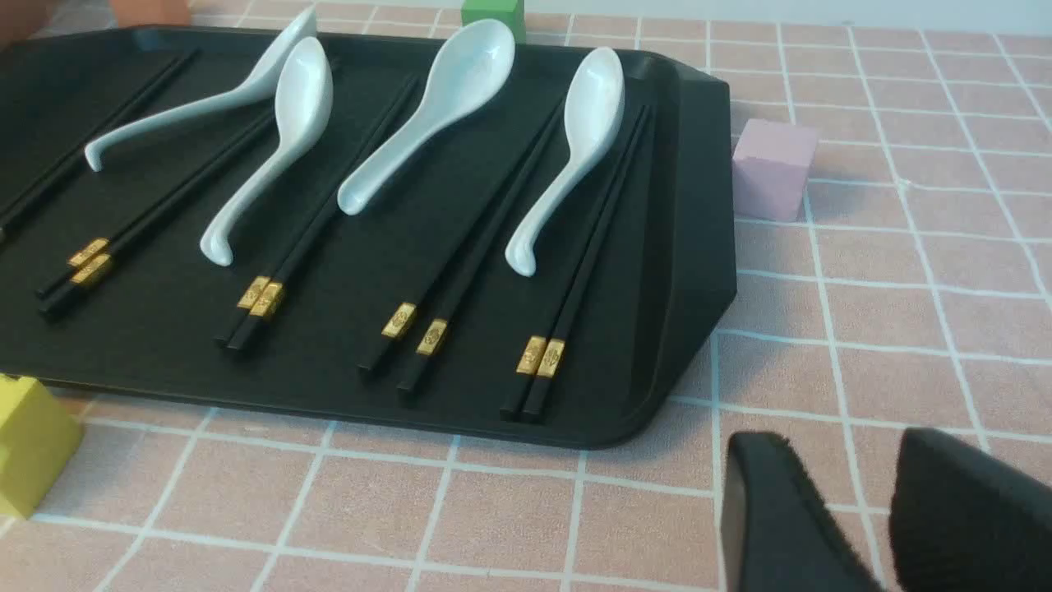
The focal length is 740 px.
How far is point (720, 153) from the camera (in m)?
0.348
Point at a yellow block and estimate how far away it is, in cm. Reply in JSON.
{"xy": [42, 434], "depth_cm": 25.1}
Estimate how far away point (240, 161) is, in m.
0.400
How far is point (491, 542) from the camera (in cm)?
24.2
